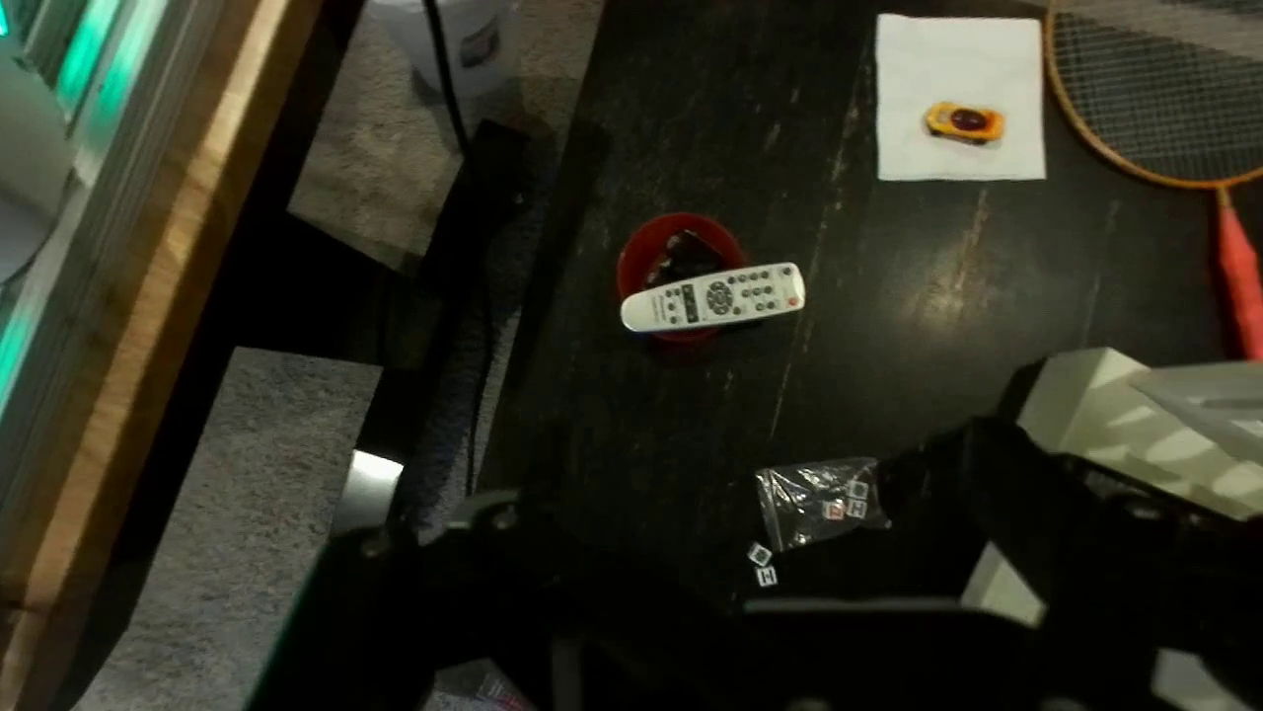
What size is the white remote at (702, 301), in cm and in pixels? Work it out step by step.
True span ≈ 16.0 cm
Endpoints: (622, 317), (803, 283)
Span in pixels = sqrt((803 - 622)^2 + (317 - 283)^2) = 184 px
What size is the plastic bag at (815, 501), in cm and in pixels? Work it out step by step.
True span ≈ 11.4 cm
Endpoints: (763, 512), (877, 488)
Span in pixels = sqrt((877 - 763)^2 + (512 - 488)^2) = 116 px
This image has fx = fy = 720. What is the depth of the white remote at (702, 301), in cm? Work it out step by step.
Depth = focal length * true span / span in pixels = 720 * 16.0 / 184 = 62.6 cm
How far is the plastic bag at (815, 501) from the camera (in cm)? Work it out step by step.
Depth = focal length * true span / span in pixels = 720 * 11.4 / 116 = 70.8 cm
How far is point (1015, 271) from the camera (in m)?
0.705
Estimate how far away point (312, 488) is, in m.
1.100
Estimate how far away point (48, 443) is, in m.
0.380
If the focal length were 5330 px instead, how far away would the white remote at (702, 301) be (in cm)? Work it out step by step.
Depth = focal length * true span / span in pixels = 5330 * 16.0 / 184 = 463.5 cm
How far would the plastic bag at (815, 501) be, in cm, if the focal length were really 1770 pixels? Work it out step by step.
Depth = focal length * true span / span in pixels = 1770 * 11.4 / 116 = 173.9 cm
